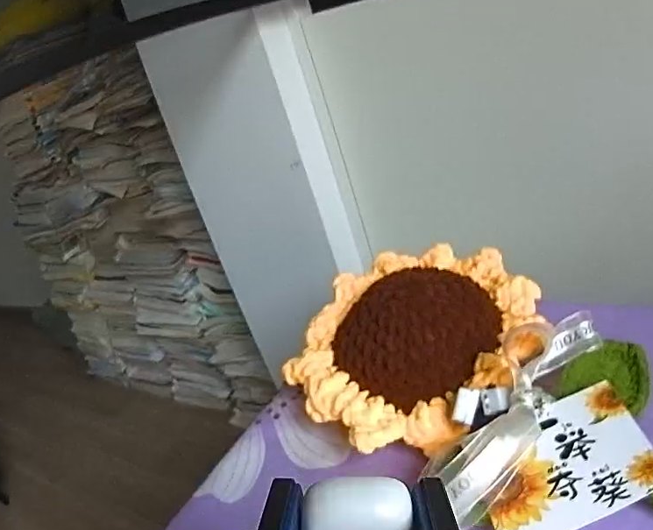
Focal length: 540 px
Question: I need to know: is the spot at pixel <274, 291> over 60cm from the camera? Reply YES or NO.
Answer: YES.

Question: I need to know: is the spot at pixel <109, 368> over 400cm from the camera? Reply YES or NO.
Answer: NO.

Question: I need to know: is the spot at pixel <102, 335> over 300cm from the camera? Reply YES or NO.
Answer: NO.

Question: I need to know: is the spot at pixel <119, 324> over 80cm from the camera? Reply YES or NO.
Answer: YES.

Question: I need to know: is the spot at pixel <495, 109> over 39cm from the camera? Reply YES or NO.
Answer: YES.

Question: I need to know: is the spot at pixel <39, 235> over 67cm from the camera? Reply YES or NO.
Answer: YES.

